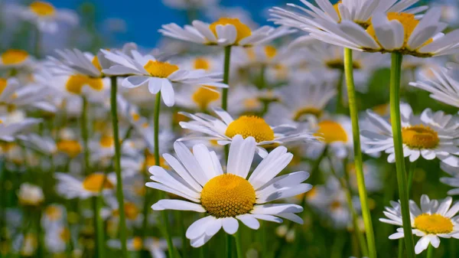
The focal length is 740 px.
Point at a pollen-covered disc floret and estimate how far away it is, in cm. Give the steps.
Position in the image: (228, 196)
Opposite edges: (200, 197), (255, 195)
Apparent span = √((255 - 200)² + (197 - 195)²) = 55 px
Real span ≈ 1.6 cm
Depth = focal length × real span / apparent span = 740 × 1.6 / 55 = 21.5 cm
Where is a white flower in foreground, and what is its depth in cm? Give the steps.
Position in the image: (229, 187)
Opposite edges: (146, 184), (310, 187)
Apparent span = √((310 - 146)² + (187 - 184)²) = 164 px
Real span ≈ 5.1 cm
Depth = focal length × real span / apparent span = 740 × 5.1 / 164 = 23.0 cm
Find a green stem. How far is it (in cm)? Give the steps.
Position in the image: (226, 76)
Opposite edges: (224, 109), (228, 46)
Apparent span = √((228 - 224)² + (109 - 46)²) = 63 px
Real span ≈ 2.6 cm
Depth = focal length × real span / apparent span = 740 × 2.6 / 63 = 30.5 cm
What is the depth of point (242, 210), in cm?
22.5
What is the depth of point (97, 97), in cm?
39.9
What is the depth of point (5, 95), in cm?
33.3
